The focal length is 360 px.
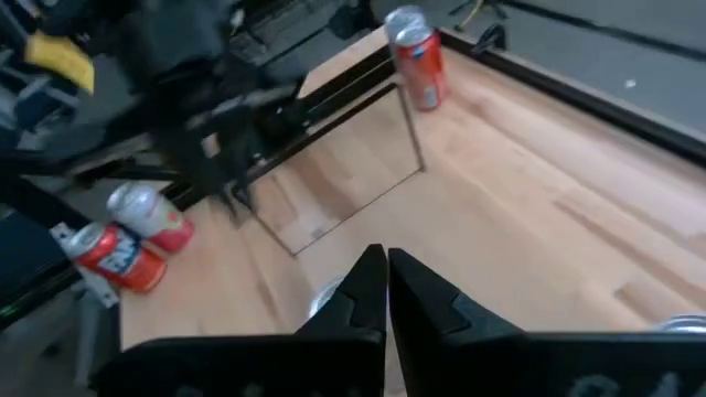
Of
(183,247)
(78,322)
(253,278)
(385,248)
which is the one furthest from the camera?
(78,322)

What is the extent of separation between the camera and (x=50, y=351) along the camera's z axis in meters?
1.699

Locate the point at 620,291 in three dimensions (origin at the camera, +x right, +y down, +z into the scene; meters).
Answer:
(0.257, 0.092, 0.348)

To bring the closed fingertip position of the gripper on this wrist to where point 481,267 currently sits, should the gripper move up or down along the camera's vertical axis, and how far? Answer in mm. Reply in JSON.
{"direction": "down", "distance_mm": 61}

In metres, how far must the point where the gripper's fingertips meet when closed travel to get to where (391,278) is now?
0.024

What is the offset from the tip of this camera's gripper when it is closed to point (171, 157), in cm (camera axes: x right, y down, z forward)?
(-13.8, -4.6, 13.1)

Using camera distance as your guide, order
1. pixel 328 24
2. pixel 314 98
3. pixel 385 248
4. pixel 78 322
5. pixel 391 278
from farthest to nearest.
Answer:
1. pixel 328 24
2. pixel 78 322
3. pixel 314 98
4. pixel 385 248
5. pixel 391 278

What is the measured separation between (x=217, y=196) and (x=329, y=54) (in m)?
2.576

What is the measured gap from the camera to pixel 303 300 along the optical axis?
46.0 cm

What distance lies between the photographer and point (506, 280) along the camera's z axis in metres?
0.390

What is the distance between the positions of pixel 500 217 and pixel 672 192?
0.593ft

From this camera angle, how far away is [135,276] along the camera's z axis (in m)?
0.525

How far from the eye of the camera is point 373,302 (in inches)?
2.69

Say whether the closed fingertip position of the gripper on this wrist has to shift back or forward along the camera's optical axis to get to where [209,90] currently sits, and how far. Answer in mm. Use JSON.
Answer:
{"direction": "forward", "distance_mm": 126}

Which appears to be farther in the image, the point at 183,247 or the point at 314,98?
the point at 314,98

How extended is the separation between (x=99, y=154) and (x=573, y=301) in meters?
0.423

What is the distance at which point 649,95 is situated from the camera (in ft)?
4.956

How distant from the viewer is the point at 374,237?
430 mm

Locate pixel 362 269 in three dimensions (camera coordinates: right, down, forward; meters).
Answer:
(0.001, 0.017, 0.085)

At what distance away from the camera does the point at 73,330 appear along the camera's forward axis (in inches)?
68.09

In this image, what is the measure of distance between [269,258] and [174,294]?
0.528 feet

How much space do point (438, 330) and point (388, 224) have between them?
14.87 inches

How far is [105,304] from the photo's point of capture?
0.578 meters

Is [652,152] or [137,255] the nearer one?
[652,152]

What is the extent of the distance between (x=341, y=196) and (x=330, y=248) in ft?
0.418

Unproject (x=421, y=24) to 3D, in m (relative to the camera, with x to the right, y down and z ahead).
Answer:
(0.094, -0.265, 0.542)
